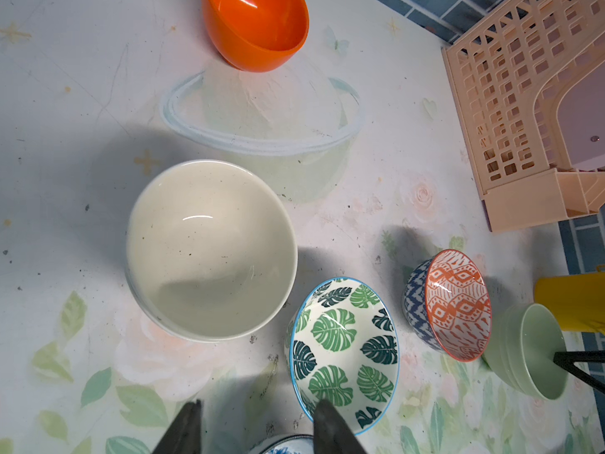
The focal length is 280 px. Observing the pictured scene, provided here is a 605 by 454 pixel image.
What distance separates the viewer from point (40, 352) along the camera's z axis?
16.6cm

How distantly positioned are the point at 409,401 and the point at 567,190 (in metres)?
0.41

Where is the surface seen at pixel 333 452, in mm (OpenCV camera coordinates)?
(7, 53, 69)

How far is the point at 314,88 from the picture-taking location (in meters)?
0.37

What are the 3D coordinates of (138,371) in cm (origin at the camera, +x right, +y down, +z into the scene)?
(-13.0, 10.7, 19.7)

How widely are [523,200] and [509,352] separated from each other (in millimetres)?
219

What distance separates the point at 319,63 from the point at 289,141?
128 mm

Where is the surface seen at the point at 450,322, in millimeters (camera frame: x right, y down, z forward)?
(184, 116, 386)

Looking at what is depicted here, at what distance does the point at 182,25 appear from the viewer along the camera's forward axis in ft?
0.93

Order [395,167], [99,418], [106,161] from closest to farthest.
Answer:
[99,418], [106,161], [395,167]

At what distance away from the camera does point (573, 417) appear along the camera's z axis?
557 mm

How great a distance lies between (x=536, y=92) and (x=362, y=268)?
0.37 m

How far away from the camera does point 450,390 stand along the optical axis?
1.292 feet

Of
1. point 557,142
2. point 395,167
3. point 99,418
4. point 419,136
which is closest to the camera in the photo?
point 99,418

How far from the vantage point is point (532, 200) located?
1.596ft

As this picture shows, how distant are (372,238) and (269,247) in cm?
19.3

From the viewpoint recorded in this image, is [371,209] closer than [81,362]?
No

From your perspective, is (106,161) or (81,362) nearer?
(81,362)

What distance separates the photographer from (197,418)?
79 mm

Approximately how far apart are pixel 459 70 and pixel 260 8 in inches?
15.53

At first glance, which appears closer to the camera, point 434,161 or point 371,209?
point 371,209

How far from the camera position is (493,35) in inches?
20.99

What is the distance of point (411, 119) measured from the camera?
1.569 feet
